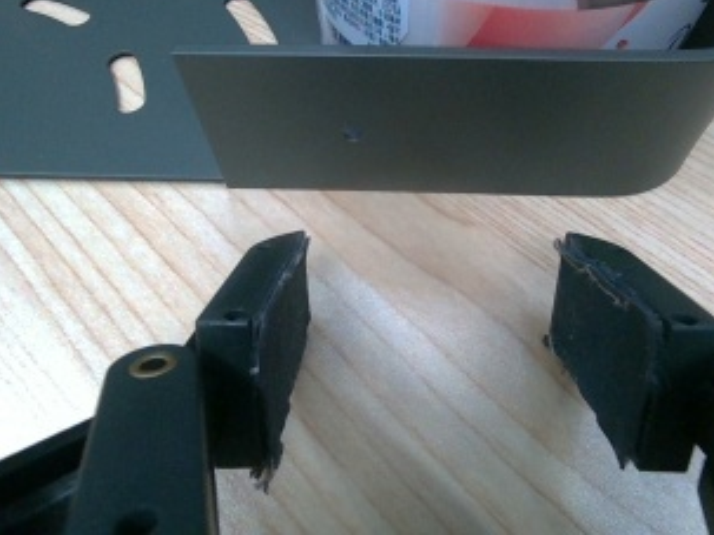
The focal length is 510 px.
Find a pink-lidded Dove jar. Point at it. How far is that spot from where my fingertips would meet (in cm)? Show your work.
Where the fingertips would meet: pixel (421, 281), depth ≈ 11.2 cm
Pink-lidded Dove jar: pixel (566, 10), depth ≈ 8.7 cm
Forward = object depth − fingertip depth = 8.7 − 11.2 = -2.5 cm
Right of the fingertips ≈ 2.3 cm
Down from the fingertips ≈ -4.8 cm
Straight-line distance = √(forward² + right² + down²) = √((-2.5)² + 2.3² + (-4.8)²) = 5.9 cm
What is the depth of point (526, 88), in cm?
9.7
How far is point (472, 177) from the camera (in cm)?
12.1
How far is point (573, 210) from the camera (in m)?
0.124
